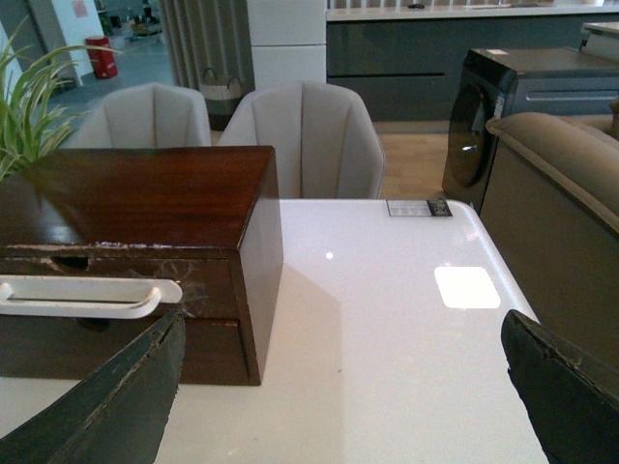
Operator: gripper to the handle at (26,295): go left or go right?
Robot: left
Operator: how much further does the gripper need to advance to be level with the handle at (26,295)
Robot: 221 mm
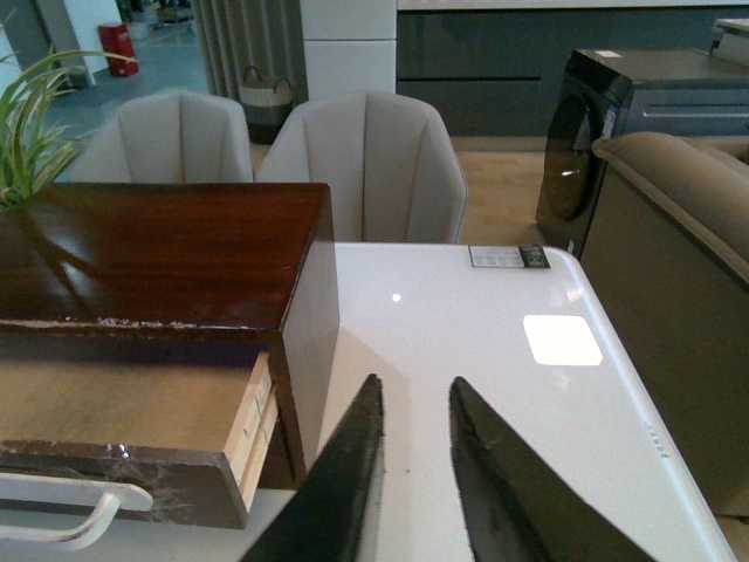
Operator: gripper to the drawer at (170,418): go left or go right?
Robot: left
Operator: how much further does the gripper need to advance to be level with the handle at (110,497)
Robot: 101 mm
